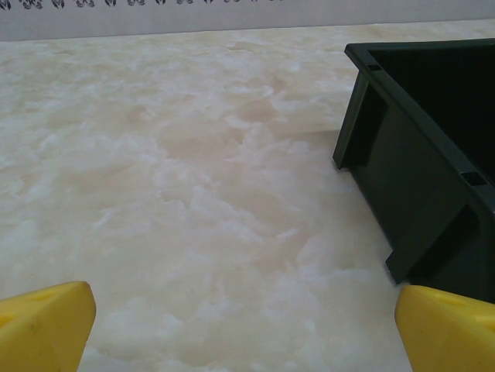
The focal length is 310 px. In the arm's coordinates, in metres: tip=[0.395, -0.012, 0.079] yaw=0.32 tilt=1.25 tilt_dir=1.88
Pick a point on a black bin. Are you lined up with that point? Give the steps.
Black bin: at (416, 142)
Going straight down, the gripper lands at: (238, 363)
Offset right in the image: about 0.081 m
Offset up in the image: about 0.075 m
Image right, in the arm's axes = (cos(yaw), sin(yaw)) = (cos(0.32), sin(0.32)) = (0.949, 0.315)
Image up, in the arm's axes = (-sin(yaw), cos(yaw)) = (-0.315, 0.949)
Move = offset right * image right + offset up * image up = 0.081 * (0.949, 0.315) + 0.075 * (-0.315, 0.949) = (0.053, 0.097) m
Target = tip + move = (0.395, -0.012) + (0.053, 0.097) = (0.448, 0.085) m
Length of the move = sqrt(0.053^2 + 0.097^2) = 0.111 m
Lined up (within 0.02 m)? 0.111 >= 0.02, so no
